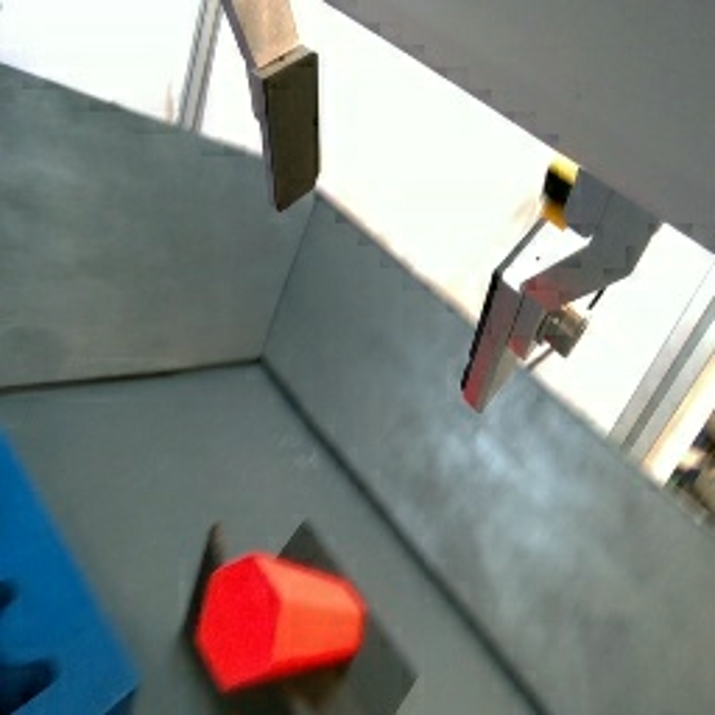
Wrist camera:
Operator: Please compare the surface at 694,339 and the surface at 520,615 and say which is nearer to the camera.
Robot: The surface at 520,615.
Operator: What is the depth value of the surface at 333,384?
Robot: 521 mm.
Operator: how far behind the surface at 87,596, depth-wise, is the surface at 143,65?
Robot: 696 mm.
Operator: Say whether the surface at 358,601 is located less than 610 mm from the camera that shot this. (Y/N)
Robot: Y.
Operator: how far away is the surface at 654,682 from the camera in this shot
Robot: 364 mm.
